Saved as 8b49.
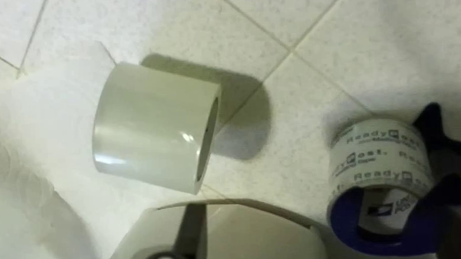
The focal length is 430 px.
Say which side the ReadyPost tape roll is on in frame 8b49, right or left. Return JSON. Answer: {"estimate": "right"}
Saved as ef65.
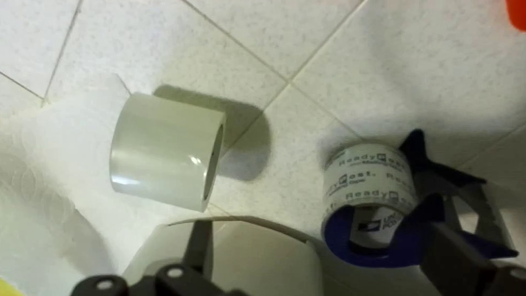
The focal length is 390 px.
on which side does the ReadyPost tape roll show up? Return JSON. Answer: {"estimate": "right"}
